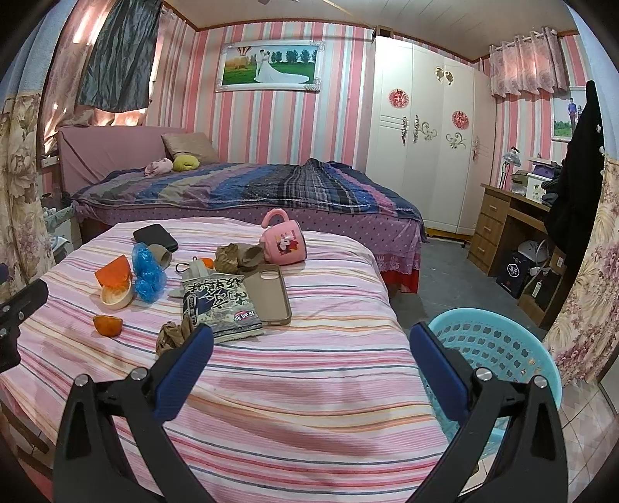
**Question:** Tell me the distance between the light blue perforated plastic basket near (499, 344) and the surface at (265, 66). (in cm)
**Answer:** 328 cm

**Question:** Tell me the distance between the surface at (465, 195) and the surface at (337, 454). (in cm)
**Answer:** 284 cm

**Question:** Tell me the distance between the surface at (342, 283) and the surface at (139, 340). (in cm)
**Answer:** 31 cm

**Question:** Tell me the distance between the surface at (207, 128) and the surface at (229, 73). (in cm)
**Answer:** 81 cm

